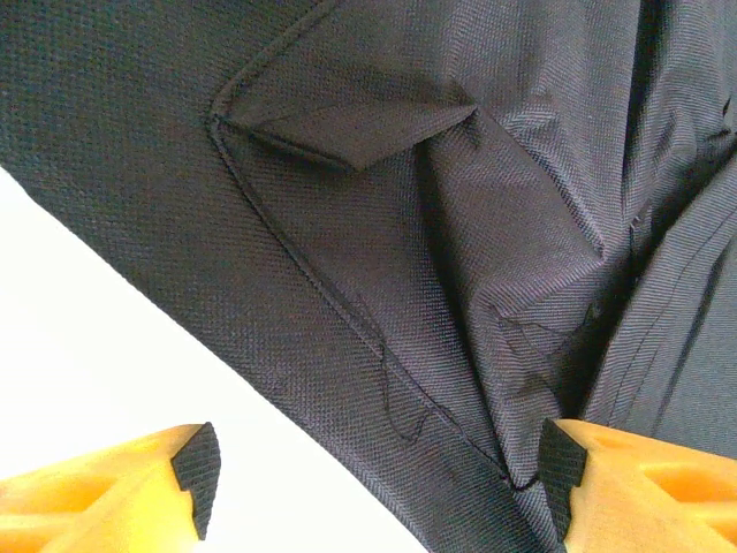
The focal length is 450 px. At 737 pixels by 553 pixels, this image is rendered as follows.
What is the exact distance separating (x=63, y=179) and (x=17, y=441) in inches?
5.76

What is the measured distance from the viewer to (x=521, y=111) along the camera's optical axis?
130 millimetres

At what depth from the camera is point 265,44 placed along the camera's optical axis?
94 mm

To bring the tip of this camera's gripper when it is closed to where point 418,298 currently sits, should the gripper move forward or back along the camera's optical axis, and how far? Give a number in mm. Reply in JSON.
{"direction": "forward", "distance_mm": 29}

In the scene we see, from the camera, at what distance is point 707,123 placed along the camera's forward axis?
19.1 cm

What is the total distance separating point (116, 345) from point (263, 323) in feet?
0.378

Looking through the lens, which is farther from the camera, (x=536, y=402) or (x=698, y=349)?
(x=698, y=349)

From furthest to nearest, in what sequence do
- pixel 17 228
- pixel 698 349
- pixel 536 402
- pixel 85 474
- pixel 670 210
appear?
pixel 698 349 > pixel 670 210 > pixel 17 228 > pixel 536 402 > pixel 85 474

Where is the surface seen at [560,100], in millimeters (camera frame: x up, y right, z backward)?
(55, 58, -138)

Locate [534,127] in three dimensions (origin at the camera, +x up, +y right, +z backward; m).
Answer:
(0.044, 0.048, -0.132)

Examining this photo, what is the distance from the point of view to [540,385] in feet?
0.464

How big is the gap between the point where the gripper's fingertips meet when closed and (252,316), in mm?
38

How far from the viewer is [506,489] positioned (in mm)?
146

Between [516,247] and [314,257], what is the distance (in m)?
0.060

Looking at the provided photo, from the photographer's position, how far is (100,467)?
72mm

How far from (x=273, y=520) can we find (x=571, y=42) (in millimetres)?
247

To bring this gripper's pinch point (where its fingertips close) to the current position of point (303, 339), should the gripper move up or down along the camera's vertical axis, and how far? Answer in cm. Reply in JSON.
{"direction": "up", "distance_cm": 2.0}

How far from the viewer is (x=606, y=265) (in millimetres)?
169

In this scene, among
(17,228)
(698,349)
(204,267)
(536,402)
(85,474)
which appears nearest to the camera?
(85,474)

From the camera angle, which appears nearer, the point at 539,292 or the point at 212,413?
the point at 539,292

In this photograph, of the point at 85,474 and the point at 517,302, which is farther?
the point at 517,302

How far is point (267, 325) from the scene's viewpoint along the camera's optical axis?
3.95 inches

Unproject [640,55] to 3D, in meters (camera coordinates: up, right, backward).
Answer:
(0.080, 0.097, -0.160)

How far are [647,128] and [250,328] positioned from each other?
0.509ft

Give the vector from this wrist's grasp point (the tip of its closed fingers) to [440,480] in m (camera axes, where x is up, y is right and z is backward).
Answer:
(-0.026, 0.018, -0.038)

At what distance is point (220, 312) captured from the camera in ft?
0.308

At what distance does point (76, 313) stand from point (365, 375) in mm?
127
